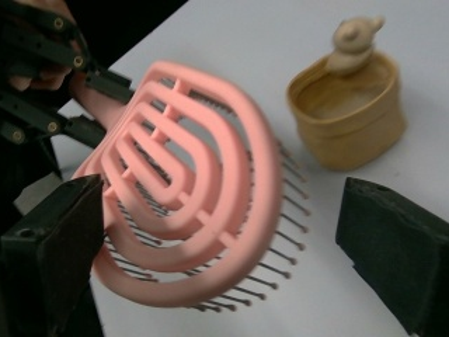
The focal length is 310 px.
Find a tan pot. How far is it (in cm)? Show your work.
Pixel: (371, 128)
Opposite edges: (297, 119), (399, 103)
Span in pixels = √((399 − 297)² + (119 − 103)²) = 103 px
True span ≈ 7.2 cm
Depth = focal length × true span / span in pixels = 310 × 7.2 / 103 = 21.7 cm
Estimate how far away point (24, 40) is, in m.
0.17
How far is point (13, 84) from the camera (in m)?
0.20
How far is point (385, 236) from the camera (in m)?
0.07
